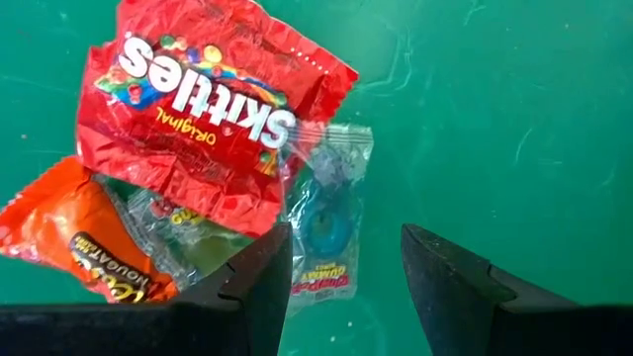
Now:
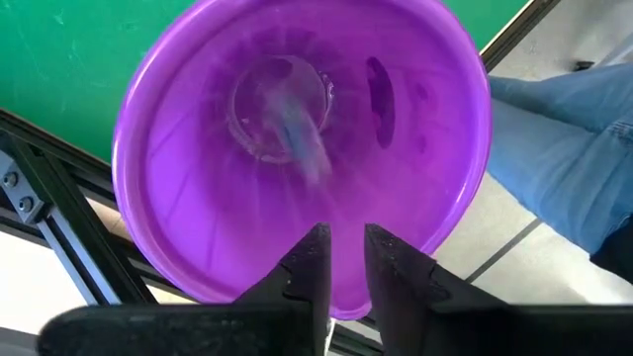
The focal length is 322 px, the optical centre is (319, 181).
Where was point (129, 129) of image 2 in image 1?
out of view
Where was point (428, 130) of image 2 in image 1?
out of view
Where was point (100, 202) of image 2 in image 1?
out of view
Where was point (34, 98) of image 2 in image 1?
out of view
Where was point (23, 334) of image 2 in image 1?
out of view
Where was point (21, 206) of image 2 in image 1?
out of view
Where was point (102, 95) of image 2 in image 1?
out of view
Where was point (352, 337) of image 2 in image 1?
out of view
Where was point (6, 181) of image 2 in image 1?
out of view
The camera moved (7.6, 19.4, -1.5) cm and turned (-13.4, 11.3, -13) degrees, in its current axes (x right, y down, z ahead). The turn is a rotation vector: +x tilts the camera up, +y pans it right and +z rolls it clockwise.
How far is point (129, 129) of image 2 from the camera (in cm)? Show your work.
Match in image 1: out of view, so can't triangulate
Estimated depth ≈ 10.9 cm
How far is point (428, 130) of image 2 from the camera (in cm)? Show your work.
Match in image 1: out of view, so can't triangulate
Estimated depth ≈ 18.0 cm
